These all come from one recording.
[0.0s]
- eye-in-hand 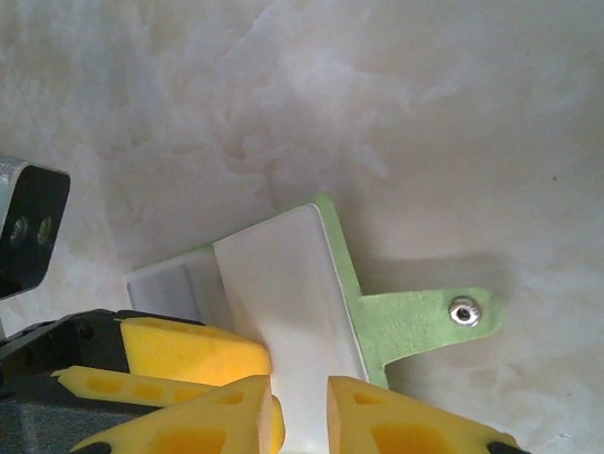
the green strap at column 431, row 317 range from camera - 0.148 metres
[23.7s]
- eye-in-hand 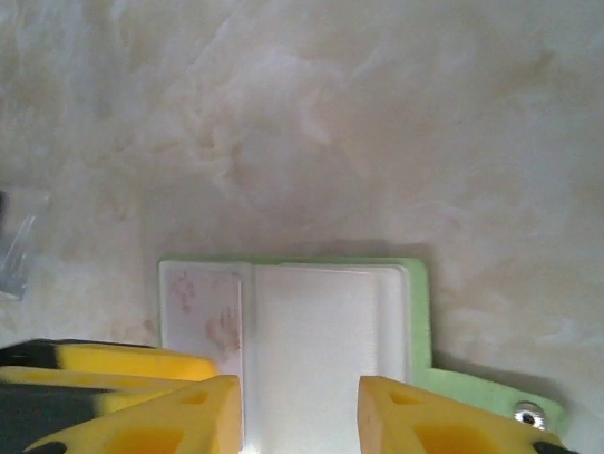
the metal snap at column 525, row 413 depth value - 0.148 metres
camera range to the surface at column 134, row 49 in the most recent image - 0.265 metres
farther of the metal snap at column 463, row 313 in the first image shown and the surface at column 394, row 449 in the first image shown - the metal snap at column 463, row 313 in the first image shown
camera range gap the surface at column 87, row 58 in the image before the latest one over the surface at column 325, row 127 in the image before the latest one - 0.091 metres
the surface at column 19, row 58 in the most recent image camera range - 0.349 metres
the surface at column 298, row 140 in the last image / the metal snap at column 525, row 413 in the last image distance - 0.139 metres
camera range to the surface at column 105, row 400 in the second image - 0.106 metres
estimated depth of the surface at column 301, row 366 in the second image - 0.193 metres
